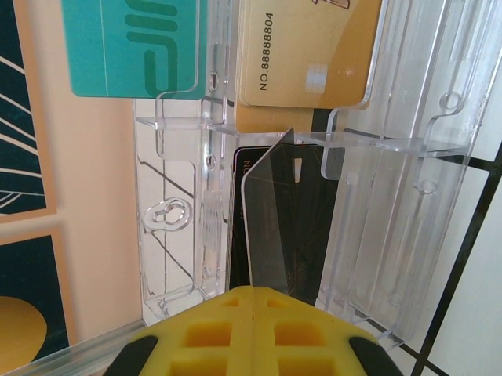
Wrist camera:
<question>With x increasing rightward in the image, would sorting the list [the black card at [245, 168], the teal card at [133, 47]] by ascending x leave it unchanged? Return JSON.</question>
<answer>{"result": "no"}</answer>
<question>Which side of the orange-tan card at [306, 55] needs a block so the teal card at [133, 47] can't slide sideways into it, right or left, from the camera's view? Return JSON.</question>
<answer>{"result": "left"}</answer>
